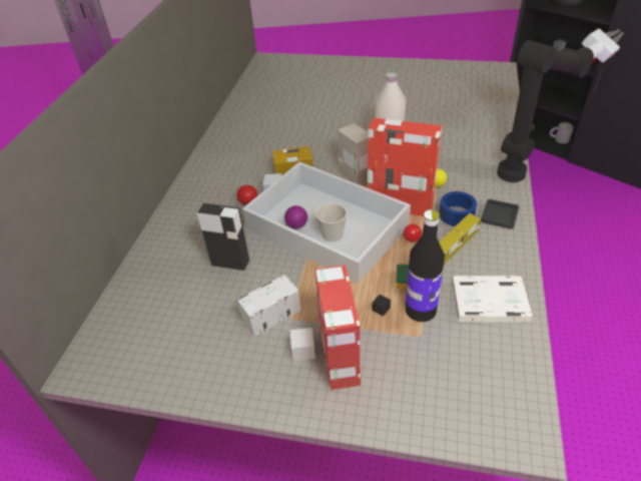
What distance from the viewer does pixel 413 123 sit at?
4.646ft

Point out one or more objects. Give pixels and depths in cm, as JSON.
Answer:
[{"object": "ball", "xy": [295, 216], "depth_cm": 148.9}, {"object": "box", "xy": [339, 327], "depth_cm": 102.0}, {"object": "cup", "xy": [332, 215], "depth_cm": 150.6}]

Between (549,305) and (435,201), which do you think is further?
(549,305)

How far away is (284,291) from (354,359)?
0.859 ft

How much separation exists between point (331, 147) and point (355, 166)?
0.762 ft

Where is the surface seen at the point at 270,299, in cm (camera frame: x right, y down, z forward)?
(-11.5, 13.5, 125.7)

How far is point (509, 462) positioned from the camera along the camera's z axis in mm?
1032

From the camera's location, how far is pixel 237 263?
1416 millimetres

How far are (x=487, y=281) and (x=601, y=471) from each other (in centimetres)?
77.9

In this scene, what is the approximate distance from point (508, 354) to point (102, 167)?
1058mm

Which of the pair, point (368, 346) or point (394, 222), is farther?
point (394, 222)

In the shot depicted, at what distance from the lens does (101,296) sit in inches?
54.91

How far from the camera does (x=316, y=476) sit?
1650 millimetres

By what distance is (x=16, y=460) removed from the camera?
1737 millimetres

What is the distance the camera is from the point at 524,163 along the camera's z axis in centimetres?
164.9

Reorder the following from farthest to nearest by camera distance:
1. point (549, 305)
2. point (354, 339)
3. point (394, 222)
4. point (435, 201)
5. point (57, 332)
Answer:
point (549, 305) > point (435, 201) > point (394, 222) > point (57, 332) > point (354, 339)

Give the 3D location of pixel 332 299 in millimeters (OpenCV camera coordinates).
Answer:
(23, 115, 1071)

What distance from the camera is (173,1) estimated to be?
1618mm
